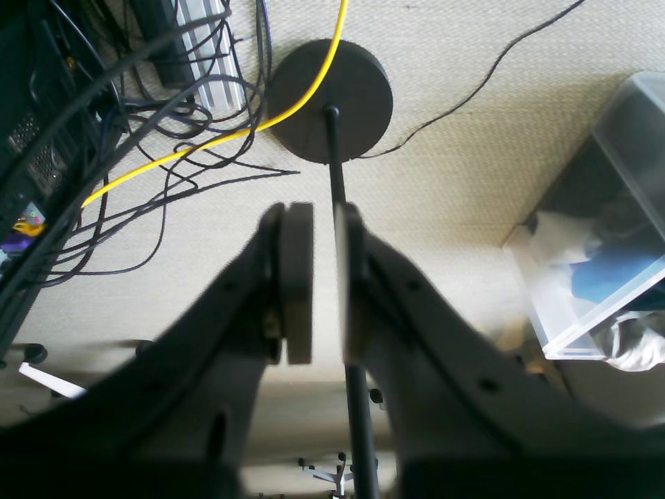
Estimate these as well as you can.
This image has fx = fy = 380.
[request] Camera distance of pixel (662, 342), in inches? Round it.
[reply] About 32 inches
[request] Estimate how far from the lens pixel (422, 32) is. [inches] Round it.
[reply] About 23 inches
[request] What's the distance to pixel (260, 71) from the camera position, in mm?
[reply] About 605 millimetres
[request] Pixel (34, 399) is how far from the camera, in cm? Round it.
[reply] About 174 centimetres
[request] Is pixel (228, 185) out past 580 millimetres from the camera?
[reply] Yes
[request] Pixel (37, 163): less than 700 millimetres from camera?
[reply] Yes
